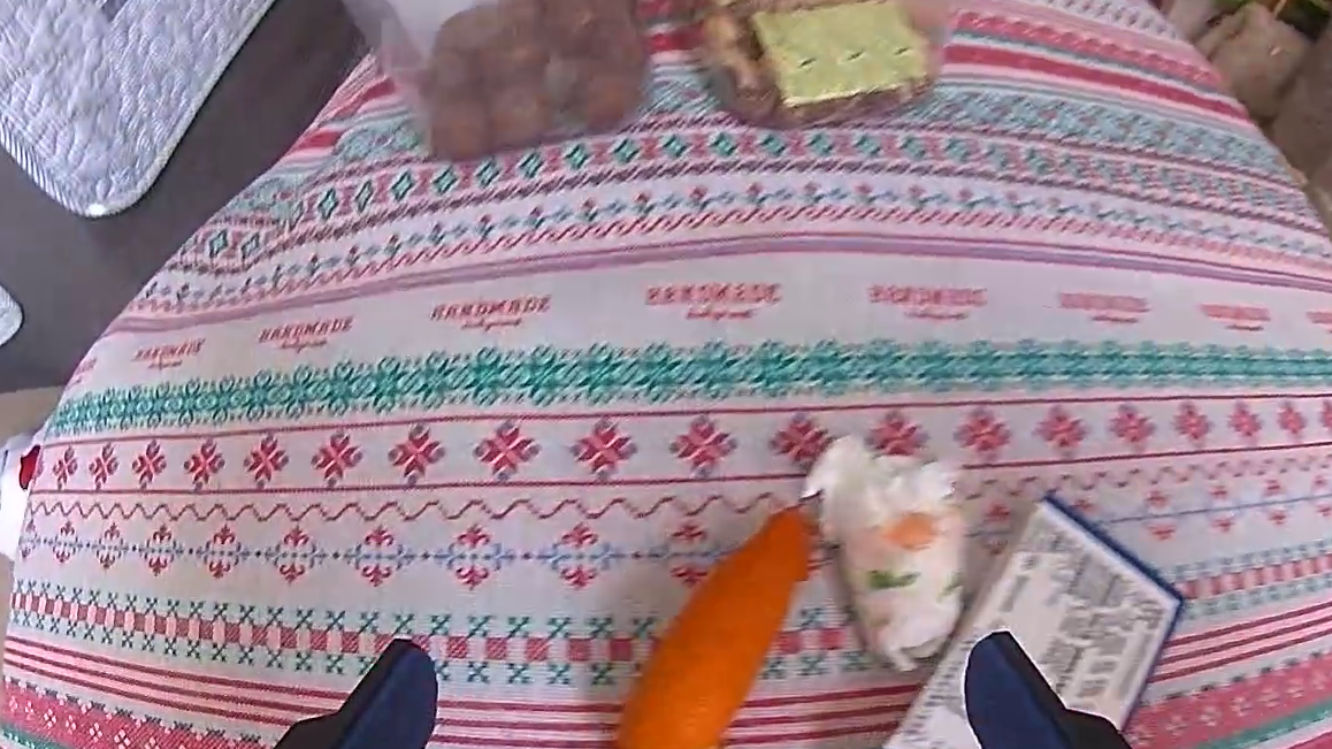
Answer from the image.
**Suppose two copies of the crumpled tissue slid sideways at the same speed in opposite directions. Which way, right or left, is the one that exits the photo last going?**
left

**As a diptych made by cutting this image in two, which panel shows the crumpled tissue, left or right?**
right

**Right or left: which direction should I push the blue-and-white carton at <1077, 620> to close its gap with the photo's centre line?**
left

